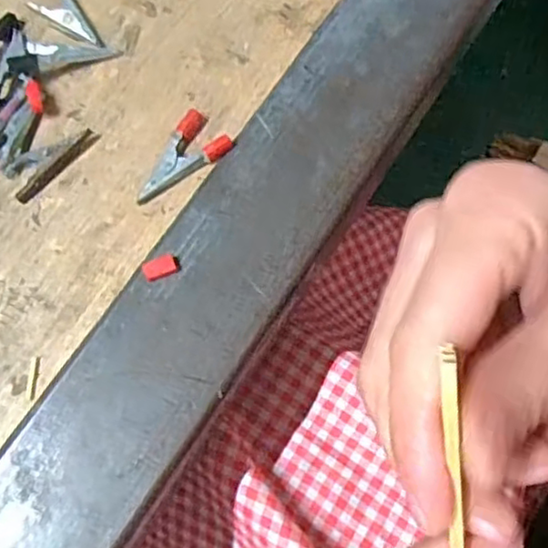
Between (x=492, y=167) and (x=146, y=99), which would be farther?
(x=146, y=99)

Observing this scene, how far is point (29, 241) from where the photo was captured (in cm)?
27.2

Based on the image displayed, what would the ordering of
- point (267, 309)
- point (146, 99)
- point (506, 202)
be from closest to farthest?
1. point (506, 202)
2. point (267, 309)
3. point (146, 99)

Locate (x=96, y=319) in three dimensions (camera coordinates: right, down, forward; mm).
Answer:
(-71, 18, 262)

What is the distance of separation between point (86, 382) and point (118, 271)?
0.152ft

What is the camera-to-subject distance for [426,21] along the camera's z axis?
304 millimetres

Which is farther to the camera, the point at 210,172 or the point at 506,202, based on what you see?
the point at 210,172

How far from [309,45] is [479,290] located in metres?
0.18

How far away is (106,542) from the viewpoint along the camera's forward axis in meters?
0.23

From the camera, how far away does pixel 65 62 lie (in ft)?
0.96

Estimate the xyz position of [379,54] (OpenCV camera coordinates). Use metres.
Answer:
(0.048, -0.100, 0.298)

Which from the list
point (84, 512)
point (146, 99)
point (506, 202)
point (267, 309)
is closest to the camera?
point (506, 202)

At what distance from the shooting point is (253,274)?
265 millimetres

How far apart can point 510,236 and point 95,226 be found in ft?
0.58

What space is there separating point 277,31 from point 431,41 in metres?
0.07

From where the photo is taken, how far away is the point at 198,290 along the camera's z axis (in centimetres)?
26.3

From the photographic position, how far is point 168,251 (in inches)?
10.59

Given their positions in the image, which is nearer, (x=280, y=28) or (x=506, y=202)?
(x=506, y=202)

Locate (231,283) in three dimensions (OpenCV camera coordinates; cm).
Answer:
(-1.7, 0.4, 26.4)

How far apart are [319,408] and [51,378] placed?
13.3 cm

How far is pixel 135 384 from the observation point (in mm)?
252

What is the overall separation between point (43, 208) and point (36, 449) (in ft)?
0.33

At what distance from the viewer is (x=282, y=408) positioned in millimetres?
326
